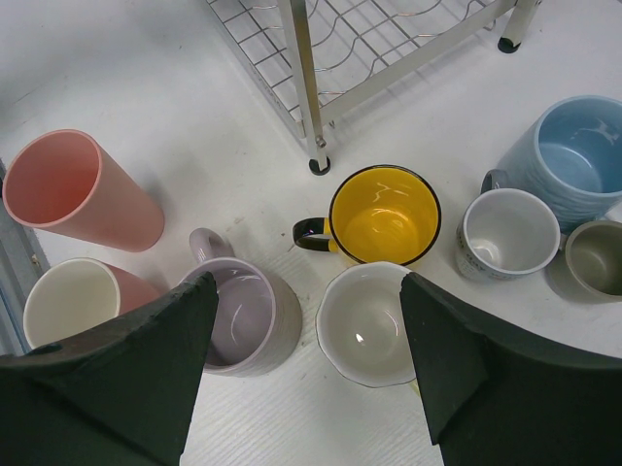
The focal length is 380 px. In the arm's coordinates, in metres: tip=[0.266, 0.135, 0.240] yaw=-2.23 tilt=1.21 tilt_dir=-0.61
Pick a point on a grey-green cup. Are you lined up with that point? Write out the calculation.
Grey-green cup: pixel (586, 267)
Where the gripper would land if lowered straight down: (333, 316)
Offset right in the picture: about 0.225 m
Offset up in the picture: about 0.051 m
Picture right, in the arm's axes = (cos(yaw), sin(yaw)) = (cos(-2.23), sin(-2.23)) = (-0.612, -0.790)
Picture up, in the arm's axes = (-sin(yaw), cos(yaw)) = (0.790, -0.612)
Move = offset right * picture right + offset up * picture up = 0.225 * (-0.612, -0.790) + 0.051 * (0.790, -0.612) = (-0.097, -0.209) m
New position = tip + move = (0.266, 0.135) + (-0.097, -0.209) = (0.169, -0.074) m
Length of the move = sqrt((-0.097)^2 + (-0.209)^2) = 0.230 m
Lined up (within 0.02 m)? 0.230 >= 0.02, so no
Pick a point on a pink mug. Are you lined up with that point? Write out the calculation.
Pink mug: pixel (65, 188)
Where the gripper would land if lowered straight down: (333, 316)
Offset right in the picture: about -0.251 m
Offset up in the picture: about 0.122 m
Picture right, in the arm's axes = (cos(yaw), sin(yaw)) = (cos(-2.23), sin(-2.23)) = (-0.612, -0.790)
Picture up, in the arm's axes = (-sin(yaw), cos(yaw)) = (0.790, -0.612)
Move = offset right * picture right + offset up * picture up = -0.251 * (-0.612, -0.790) + 0.122 * (0.790, -0.612) = (0.250, 0.124) m
New position = tip + move = (0.266, 0.135) + (0.250, 0.124) = (0.516, 0.259) m
Length of the move = sqrt(0.250^2 + 0.124^2) = 0.279 m
Lined up (within 0.02 m)? 0.279 >= 0.02, so no
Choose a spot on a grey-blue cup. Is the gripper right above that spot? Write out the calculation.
Grey-blue cup: pixel (567, 159)
Where the gripper would land if lowered straight down: (333, 316)
Offset right in the picture: about 0.228 m
Offset up in the picture: about 0.161 m
Picture right, in the arm's axes = (cos(yaw), sin(yaw)) = (cos(-2.23), sin(-2.23)) = (-0.612, -0.790)
Picture up, in the arm's axes = (-sin(yaw), cos(yaw)) = (0.790, -0.612)
Move = offset right * picture right + offset up * picture up = 0.228 * (-0.612, -0.790) + 0.161 * (0.790, -0.612) = (-0.012, -0.279) m
New position = tip + move = (0.266, 0.135) + (-0.012, -0.279) = (0.254, -0.144) m
Length of the move = sqrt((-0.012)^2 + (-0.279)^2) = 0.279 m
Lined up (within 0.02 m)? 0.279 >= 0.02, so no
